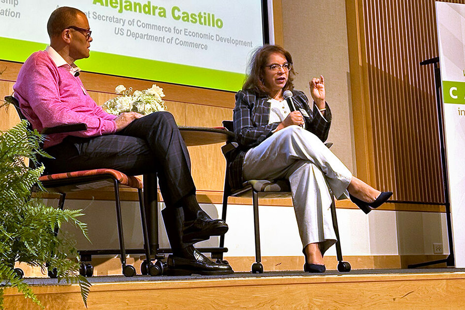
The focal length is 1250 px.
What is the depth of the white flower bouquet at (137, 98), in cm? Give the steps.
Opposite edges: (101, 107), (165, 105)
Physical size: about 29.1 cm
Size in the image = sqrt((165 - 101)^2 + (107 - 105)^2) = 64 px
Depth = focal length * physical size / size in the image = 1250 * 29.1 / 64 = 568.4 cm
